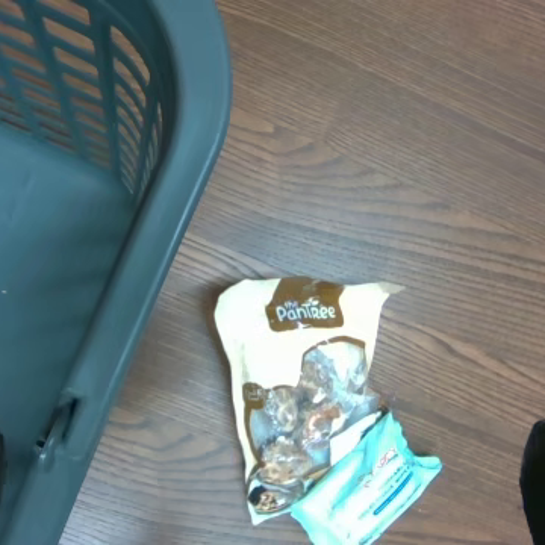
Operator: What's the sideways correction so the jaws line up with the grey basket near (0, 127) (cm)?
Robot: 20.3 centimetres left
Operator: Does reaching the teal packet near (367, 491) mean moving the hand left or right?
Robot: right
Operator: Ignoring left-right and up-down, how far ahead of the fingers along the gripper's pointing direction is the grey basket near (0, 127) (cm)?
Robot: approximately 32.8 centimetres
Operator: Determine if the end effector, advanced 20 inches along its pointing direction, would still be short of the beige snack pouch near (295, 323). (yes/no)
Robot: no
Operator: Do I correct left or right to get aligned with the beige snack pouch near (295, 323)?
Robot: right
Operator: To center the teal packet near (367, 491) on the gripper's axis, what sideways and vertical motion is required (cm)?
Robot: 9.3 centimetres right / 27.2 centimetres down
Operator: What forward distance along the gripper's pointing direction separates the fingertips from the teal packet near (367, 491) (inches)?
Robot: approximately 8.6 inches
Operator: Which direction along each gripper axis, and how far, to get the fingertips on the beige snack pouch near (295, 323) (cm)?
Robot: 3.2 centimetres right / 14.1 centimetres down / 27.3 centimetres forward
